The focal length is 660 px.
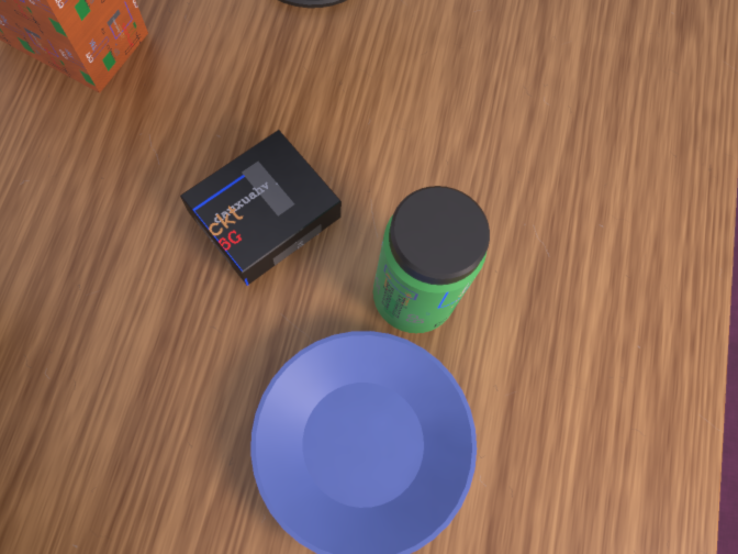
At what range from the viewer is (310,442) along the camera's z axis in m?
0.439

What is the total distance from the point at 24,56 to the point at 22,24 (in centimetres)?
5.5

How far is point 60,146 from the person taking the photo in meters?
0.501

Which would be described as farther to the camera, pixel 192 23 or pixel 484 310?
pixel 192 23

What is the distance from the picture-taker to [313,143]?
514 millimetres

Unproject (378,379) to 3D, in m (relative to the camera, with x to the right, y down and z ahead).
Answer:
(0.006, 0.071, 0.453)

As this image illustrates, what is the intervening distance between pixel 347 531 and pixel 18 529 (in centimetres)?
20.9

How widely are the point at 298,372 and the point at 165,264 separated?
0.423 feet

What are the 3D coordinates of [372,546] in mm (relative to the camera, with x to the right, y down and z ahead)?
(2, 167, 409)

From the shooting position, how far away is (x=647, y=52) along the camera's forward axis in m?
0.559

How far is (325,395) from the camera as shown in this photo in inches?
17.69

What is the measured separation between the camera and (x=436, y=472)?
43.2 cm

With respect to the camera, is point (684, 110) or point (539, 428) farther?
point (684, 110)

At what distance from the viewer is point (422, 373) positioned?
446 millimetres

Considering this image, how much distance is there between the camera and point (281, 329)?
0.466 m

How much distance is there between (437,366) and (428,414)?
0.034 metres
